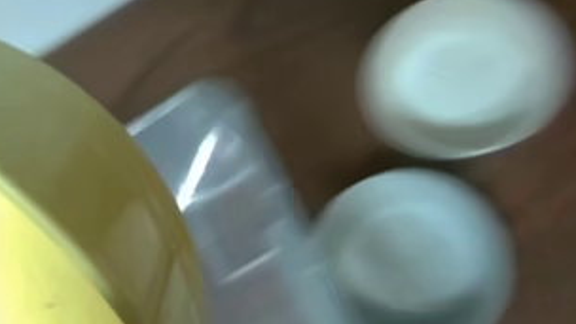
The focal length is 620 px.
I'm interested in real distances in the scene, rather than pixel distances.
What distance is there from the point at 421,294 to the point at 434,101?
0.461ft

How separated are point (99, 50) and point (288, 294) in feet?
0.990

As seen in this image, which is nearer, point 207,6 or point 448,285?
point 448,285

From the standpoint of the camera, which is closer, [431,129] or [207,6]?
[431,129]

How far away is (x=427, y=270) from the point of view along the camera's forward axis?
1.452ft

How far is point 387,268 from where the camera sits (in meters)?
0.450

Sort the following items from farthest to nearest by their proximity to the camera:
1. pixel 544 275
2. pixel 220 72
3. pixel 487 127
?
pixel 220 72, pixel 487 127, pixel 544 275

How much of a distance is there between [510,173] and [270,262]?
7.11 inches

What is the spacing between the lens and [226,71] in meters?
0.533

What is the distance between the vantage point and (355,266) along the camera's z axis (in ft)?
1.500

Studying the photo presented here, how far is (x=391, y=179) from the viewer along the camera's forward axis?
464 mm

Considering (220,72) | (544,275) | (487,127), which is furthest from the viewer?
(220,72)

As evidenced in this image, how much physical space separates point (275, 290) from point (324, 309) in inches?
1.57

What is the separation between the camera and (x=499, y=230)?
437 millimetres

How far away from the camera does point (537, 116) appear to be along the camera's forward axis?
44.9cm

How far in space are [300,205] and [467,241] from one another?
121mm

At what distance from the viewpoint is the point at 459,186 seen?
45.1 cm

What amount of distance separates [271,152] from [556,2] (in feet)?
0.755

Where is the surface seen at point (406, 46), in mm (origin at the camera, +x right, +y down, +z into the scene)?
(88, -88, 488)

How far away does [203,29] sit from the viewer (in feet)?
1.812

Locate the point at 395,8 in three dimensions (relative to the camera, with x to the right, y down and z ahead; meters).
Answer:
(0.082, -0.121, 0.502)

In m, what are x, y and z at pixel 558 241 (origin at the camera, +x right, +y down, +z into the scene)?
(0.171, 0.051, 0.424)

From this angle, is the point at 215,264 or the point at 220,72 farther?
the point at 220,72
